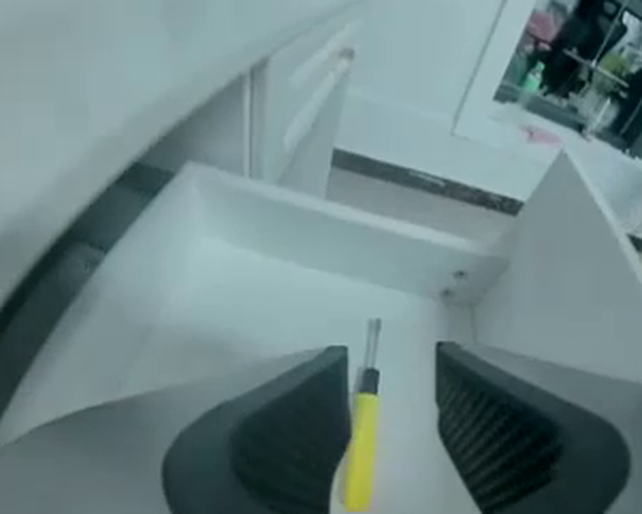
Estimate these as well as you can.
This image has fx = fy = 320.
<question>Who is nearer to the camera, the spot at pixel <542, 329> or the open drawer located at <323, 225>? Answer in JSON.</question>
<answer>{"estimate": "spot at pixel <542, 329>"}</answer>
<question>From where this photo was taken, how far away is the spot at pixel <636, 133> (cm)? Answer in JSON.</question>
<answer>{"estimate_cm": 101.4}</answer>
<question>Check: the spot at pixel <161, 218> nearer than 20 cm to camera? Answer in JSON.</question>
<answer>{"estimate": false}</answer>
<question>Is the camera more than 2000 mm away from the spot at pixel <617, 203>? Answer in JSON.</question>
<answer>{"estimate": false}</answer>
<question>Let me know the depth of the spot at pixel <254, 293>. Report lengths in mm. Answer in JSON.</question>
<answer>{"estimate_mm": 297}</answer>
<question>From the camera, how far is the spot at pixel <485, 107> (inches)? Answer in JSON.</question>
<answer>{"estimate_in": 37.6}</answer>
